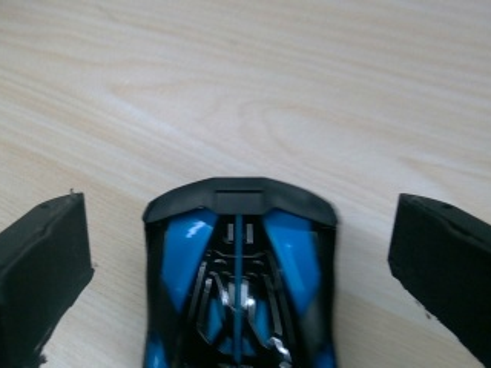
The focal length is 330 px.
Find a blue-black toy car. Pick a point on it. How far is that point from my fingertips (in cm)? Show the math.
Where the fingertips would meet: at (235, 203), depth ≈ 11.2 cm
Blue-black toy car: at (240, 232), depth ≈ 11.6 cm
Forward = object depth - fingertip depth = 11.6 - 11.2 = 0.4 cm
Right of the fingertips ≈ 0.2 cm
Down from the fingertips ≈ 1.0 cm
Total distance = sqrt(forward^2 + right^2 + down^2) = sqrt(0.4^2 + 0.2^2 + 1.0^2) = 1.1 cm
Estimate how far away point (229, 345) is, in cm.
10.4
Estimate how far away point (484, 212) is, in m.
0.141
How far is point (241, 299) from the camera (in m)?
0.108
